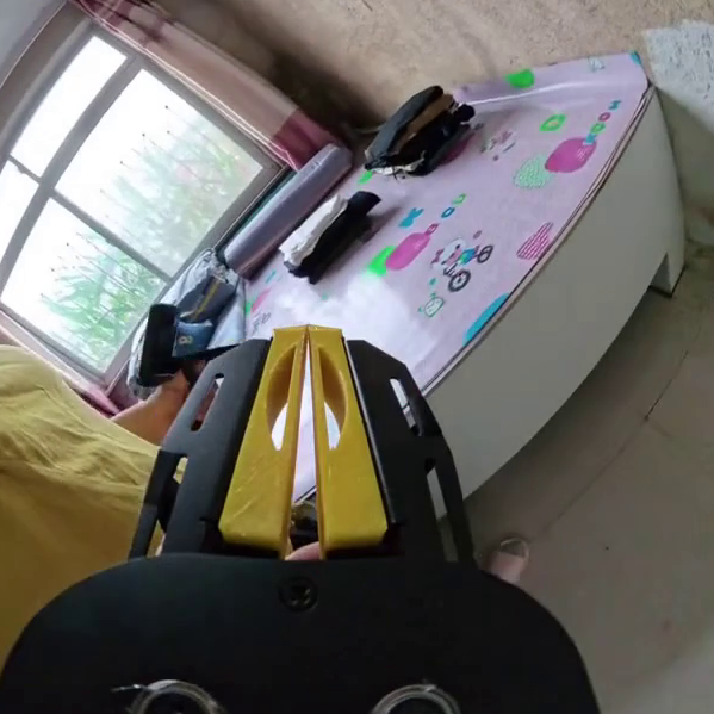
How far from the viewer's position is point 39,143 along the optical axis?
1361 mm

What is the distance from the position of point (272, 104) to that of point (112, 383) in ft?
8.142

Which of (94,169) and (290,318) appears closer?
(290,318)

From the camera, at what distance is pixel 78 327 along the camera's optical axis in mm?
2126

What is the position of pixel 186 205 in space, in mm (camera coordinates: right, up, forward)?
(-1221, 1113, 2077)

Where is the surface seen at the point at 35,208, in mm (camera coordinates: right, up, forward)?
(-2326, 1089, 1545)

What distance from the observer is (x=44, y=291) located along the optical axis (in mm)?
1864

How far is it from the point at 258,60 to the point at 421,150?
1.693 metres

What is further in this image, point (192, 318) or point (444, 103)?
point (192, 318)

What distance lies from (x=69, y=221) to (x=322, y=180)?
75.27 inches

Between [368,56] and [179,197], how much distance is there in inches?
63.43

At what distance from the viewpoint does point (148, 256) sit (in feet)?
7.009

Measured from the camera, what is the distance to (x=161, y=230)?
2.086 m

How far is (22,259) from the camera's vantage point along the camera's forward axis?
1661mm

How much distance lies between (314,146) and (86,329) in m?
2.321

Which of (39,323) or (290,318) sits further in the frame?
(39,323)

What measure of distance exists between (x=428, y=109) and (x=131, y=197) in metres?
2.120

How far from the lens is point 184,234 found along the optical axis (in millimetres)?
2174

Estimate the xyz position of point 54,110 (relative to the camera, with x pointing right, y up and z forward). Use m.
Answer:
(-2.068, 1.763, 1.297)

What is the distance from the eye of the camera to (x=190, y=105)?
1718 millimetres

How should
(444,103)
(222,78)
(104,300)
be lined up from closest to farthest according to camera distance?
(444,103), (222,78), (104,300)

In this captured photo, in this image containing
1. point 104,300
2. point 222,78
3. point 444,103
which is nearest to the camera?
point 444,103

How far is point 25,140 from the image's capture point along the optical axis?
128.5 cm
